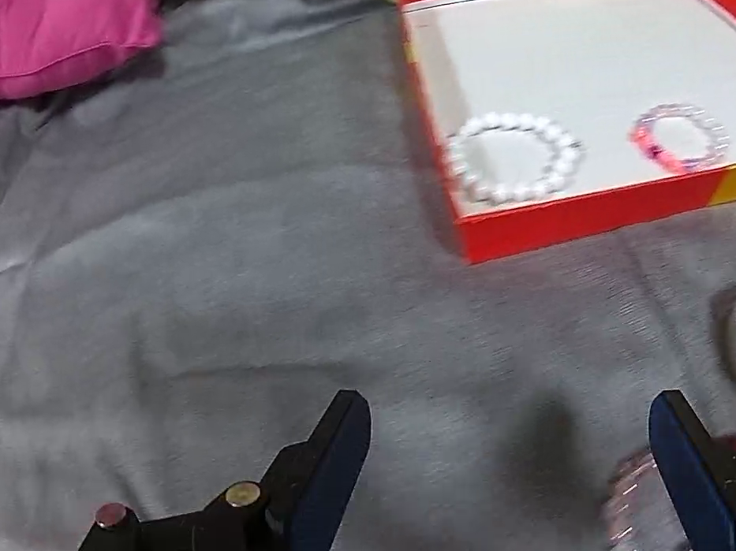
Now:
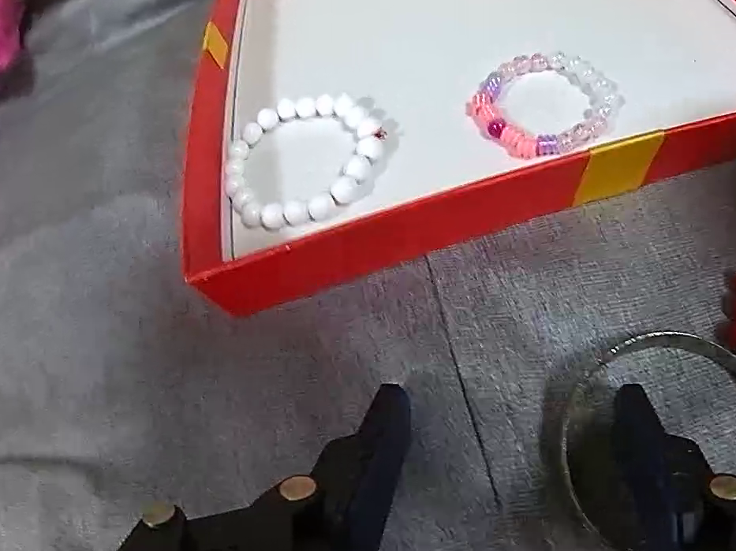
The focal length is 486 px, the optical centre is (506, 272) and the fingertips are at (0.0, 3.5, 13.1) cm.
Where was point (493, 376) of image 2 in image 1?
[677, 299]
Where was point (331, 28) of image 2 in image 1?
[505, 64]
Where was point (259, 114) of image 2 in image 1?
[468, 121]
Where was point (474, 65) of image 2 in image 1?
[623, 106]
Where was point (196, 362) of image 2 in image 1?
[451, 288]
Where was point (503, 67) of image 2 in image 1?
[650, 111]
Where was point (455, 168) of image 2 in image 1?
[628, 173]
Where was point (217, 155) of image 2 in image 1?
[439, 145]
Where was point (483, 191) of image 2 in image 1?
[656, 187]
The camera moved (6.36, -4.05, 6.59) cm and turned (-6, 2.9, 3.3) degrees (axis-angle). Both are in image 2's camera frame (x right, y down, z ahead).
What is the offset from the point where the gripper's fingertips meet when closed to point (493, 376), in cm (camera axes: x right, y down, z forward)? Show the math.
Same point in image 1: (677, 299)
Lens distortion: small
Corrected for the turn = (677, 299) rotated by (6, -2.9, -3.3) degrees = (650, 239)
Disparity in x = 650 - 493 = 157 px
Pixels from centre = 650 - 506 = 144 px
Depth = (focal length · move right - pixels from centre · move ahead) / disparity = (486 · 6.36 - 144 · 6.59) / 157 = (3090.96 - 948.96) / 157 = 2142 / 157 = 13.6 cm
Right of the camera = (x - centre x) · depth / focal length = (493 - 506) · 13.6 / 486 = -0.4 cm
Down from the camera = (y - centre y) · depth / focal length = (376 - 272) · 13.6 / 486 = 2.9 cm
Offset = (right, down, depth) - fingertips = (-0.4, 2.9, 13.6) - (0.0, 3.5, 13.1) = (-0.4, -0.6, 0.5) cm
Would closing now pinch that exact spot? maybe
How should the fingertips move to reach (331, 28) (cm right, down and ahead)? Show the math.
Same point in image 1: (505, 64)
Lens distortion: too large to triangulate
Estimated depth ≈ 20.9 cm
Right of the camera ≈ -8.7 cm
Down from the camera ≈ -12.2 cm
Offset = (right, down, depth) - fingertips = (-8.7, -12.2, 20.9) - (0.0, 3.5, 13.1) = (-8.7, -15.7, 7.8) cm
Would closing now pinch that exact spot? no
